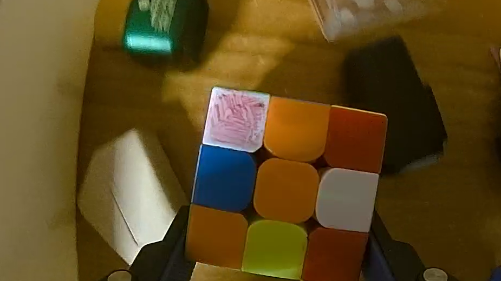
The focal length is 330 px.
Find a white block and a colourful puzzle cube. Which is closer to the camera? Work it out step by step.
White block: at (127, 193), depth ≈ 11.7 cm
Colourful puzzle cube: at (286, 185), depth ≈ 9.0 cm
Depths: 9.0 < 11.7
Closer: colourful puzzle cube
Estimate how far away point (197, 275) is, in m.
0.14
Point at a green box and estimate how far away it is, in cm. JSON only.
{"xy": [164, 20], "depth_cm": 11.0}
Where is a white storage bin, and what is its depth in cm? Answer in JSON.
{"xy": [19, 48], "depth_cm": 8.5}
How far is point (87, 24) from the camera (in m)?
0.13
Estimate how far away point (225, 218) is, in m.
0.09
